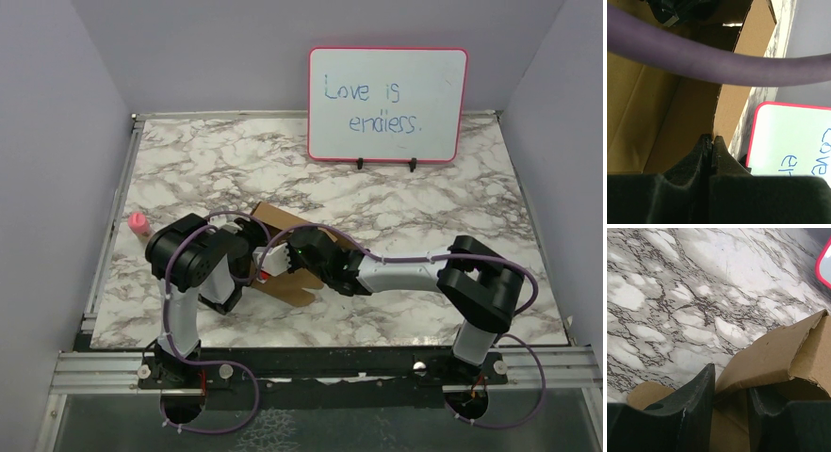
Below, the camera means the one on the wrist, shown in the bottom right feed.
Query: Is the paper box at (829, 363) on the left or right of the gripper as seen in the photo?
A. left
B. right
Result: B
